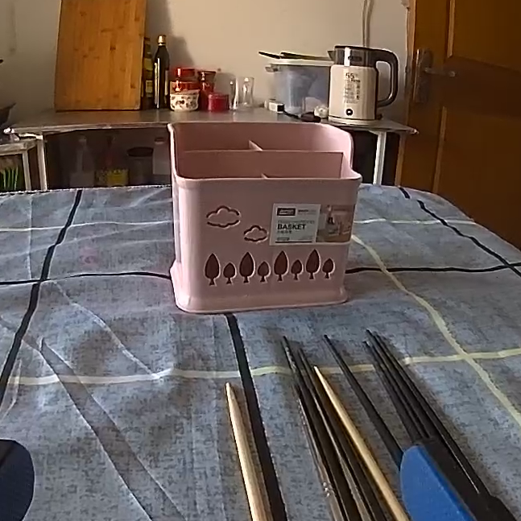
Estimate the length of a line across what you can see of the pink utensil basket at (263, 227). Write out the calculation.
True size ~ 14.5 cm
Edges: (173, 213), (356, 212)
Size in the image = sqrt((356 - 173)**2 + (213 - 212)**2) = 183 px
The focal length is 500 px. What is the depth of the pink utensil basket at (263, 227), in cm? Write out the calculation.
Distance from the camera = focal length * true size / size in the image = 500 * 14.5 / 183 = 39.6 cm
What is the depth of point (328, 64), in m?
1.409
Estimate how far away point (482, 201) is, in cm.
162.1
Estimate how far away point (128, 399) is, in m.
0.296
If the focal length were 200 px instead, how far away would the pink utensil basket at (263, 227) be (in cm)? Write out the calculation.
Distance from the camera = focal length * true size / size in the image = 200 * 14.5 / 183 = 15.8 cm
